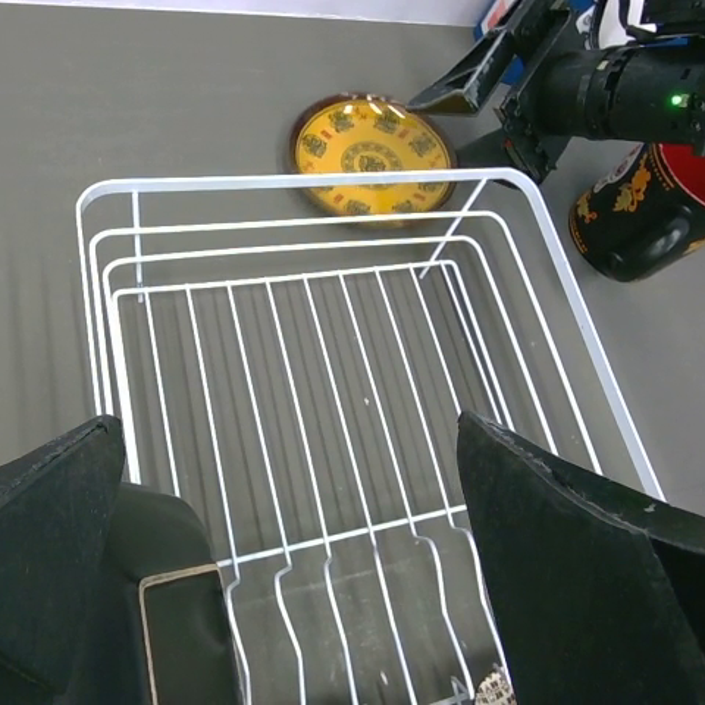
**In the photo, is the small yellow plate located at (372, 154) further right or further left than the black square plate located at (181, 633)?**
right

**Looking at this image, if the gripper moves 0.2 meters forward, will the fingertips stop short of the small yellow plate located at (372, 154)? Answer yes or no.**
yes

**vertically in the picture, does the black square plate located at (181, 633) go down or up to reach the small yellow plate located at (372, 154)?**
up

